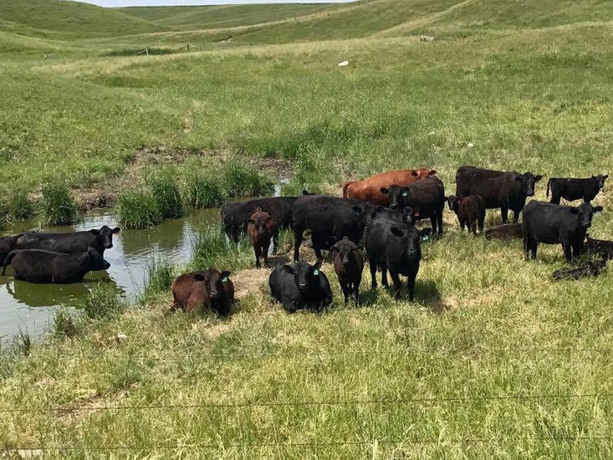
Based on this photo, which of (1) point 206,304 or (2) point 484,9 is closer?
(1) point 206,304

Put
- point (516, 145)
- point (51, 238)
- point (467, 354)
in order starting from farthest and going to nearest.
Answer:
point (516, 145), point (51, 238), point (467, 354)

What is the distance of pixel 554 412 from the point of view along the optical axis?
4.99 metres

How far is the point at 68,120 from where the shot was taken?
24.7 metres

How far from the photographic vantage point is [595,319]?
7.41m

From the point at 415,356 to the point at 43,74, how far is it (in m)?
33.7

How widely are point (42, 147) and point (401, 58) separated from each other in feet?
86.3

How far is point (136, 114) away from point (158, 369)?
22.3 meters

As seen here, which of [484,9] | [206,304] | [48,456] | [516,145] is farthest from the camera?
[484,9]

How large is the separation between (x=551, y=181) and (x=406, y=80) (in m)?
22.4

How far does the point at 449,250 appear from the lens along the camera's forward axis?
1104cm

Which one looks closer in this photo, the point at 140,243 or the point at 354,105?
the point at 140,243

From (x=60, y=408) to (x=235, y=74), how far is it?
125 feet

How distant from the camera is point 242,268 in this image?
38.5ft

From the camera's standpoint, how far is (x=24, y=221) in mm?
15771

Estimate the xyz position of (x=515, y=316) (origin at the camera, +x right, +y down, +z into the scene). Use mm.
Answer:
(2543, 1053, 7863)

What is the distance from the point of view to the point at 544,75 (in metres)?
33.0

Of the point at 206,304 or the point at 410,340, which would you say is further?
the point at 206,304

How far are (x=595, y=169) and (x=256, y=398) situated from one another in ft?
43.8

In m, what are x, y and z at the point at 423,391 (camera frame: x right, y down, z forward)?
(1.05, 1.46, 5.80)

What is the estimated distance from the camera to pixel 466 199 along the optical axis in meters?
12.5

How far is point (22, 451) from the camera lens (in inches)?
203

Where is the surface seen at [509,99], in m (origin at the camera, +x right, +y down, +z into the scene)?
(8.77, -5.65, 27.88)
